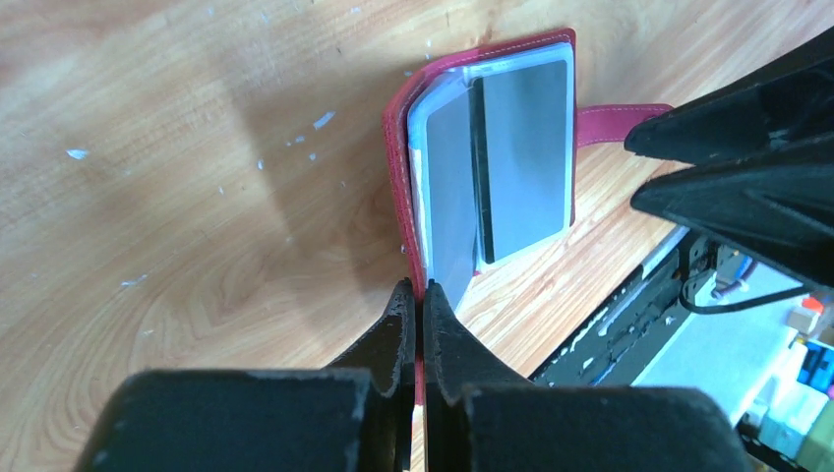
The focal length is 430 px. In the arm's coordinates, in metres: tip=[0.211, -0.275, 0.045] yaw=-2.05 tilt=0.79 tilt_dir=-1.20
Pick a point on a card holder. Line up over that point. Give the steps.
Card holder: at (603, 122)
Going straight down, the gripper lands at: (371, 257)
Error right in the image ≈ 0.141 m
Error up in the image ≈ 0.053 m
Image right, in the arm's axes = (cos(yaw), sin(yaw)) = (cos(-2.05), sin(-2.05)) = (-0.461, -0.887)
Image up, in the arm's axes = (-sin(yaw), cos(yaw)) = (0.887, -0.461)
Move = error right * image right + error up * image up = 0.141 * (-0.461, -0.887) + 0.053 * (0.887, -0.461) = (-0.018, -0.149) m
Goal = tip + move = (0.211, -0.275) + (-0.018, -0.149) = (0.193, -0.424) m
Length of the move = sqrt((-0.018)^2 + (-0.149)^2) = 0.150 m
Already lined up (within 0.02 m)? 0.150 >= 0.02, so no
